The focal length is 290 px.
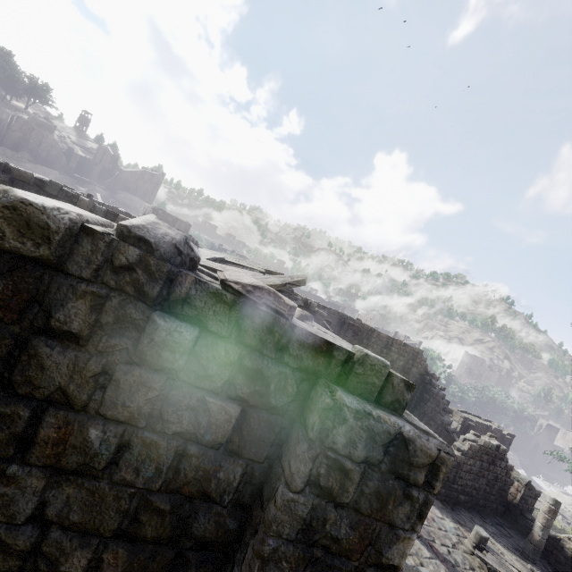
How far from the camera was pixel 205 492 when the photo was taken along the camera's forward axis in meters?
2.27

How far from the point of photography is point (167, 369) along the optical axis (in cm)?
210

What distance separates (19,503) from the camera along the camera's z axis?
198 centimetres

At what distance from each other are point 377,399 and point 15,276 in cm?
286

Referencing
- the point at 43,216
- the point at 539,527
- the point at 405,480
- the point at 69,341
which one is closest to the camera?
the point at 43,216

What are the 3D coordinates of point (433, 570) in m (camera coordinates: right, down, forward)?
(5.06, 9.80, 9.84)

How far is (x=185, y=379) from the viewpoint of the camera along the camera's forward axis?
214 cm

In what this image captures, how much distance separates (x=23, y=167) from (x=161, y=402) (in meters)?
76.9

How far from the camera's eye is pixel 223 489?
2.31 meters

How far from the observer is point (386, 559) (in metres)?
2.30

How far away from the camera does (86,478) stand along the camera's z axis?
206 centimetres

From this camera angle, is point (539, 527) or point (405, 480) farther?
point (539, 527)

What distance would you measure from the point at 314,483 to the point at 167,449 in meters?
1.13

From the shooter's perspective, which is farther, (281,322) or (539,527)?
(539,527)

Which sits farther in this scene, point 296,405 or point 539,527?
point 539,527

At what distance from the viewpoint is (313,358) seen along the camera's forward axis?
2.38 m

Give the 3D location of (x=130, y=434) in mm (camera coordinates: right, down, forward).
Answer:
(-1135, 1089, 2094)

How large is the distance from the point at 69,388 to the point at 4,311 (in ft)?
2.10

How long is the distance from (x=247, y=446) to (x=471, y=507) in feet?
68.0

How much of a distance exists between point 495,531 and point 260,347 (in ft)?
69.1

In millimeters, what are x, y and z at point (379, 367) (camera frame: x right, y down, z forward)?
(812, 711, 2486)

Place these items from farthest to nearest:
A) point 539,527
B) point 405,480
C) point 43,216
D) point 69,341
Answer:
point 539,527 > point 405,480 > point 69,341 > point 43,216

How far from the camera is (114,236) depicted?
201 cm
